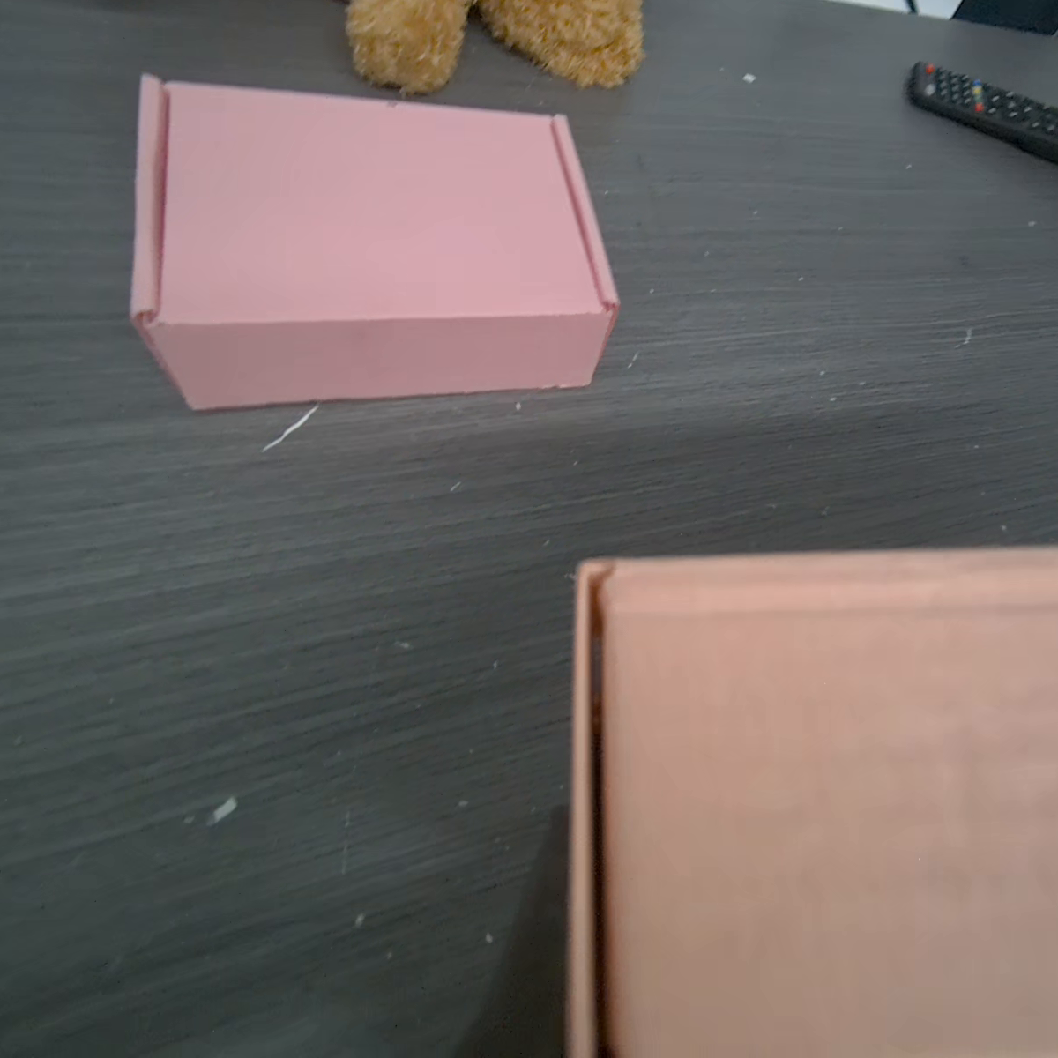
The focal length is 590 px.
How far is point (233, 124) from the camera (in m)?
0.210
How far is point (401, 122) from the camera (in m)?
0.231
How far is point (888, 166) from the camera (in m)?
0.383
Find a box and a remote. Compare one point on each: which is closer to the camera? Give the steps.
Box: pixel (368, 244), depth ≈ 20.4 cm
Remote: pixel (1055, 134), depth ≈ 41.9 cm
Compare the depths: 20.4 < 41.9
Closer: box
